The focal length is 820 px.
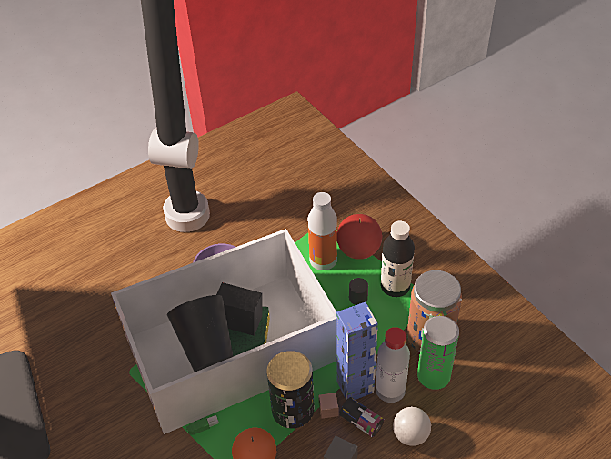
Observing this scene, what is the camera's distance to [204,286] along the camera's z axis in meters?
1.36

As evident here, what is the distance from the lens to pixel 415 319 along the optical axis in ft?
4.20

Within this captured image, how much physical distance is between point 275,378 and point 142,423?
0.24m

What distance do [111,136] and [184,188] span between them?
1.44 m

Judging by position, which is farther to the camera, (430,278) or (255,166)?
(255,166)

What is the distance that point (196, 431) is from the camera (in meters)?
1.24

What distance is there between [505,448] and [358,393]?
23.5 cm

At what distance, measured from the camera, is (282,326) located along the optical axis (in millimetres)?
1373

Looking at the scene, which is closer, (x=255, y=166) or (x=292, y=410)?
(x=292, y=410)

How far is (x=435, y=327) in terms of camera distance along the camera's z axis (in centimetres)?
120.5

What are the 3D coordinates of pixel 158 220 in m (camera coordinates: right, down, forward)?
(-0.277, -0.016, 1.545)

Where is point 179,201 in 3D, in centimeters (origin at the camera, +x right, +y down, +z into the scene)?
(-22.8, -5.0, 148.4)

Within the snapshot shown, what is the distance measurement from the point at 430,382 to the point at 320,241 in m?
0.30

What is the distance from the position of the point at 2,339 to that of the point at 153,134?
0.42m

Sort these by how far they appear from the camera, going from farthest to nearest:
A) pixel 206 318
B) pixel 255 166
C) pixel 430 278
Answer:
pixel 255 166
pixel 430 278
pixel 206 318

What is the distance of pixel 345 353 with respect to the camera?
1183mm

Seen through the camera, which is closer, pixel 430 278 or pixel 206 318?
pixel 206 318

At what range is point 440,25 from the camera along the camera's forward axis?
2.75m

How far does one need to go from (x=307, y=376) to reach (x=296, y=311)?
0.768 feet

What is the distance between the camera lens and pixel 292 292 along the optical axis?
4.655 ft

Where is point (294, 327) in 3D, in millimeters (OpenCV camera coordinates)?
(-19, 164, 1371)

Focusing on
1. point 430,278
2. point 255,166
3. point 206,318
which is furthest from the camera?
point 255,166

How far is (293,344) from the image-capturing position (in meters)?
1.24
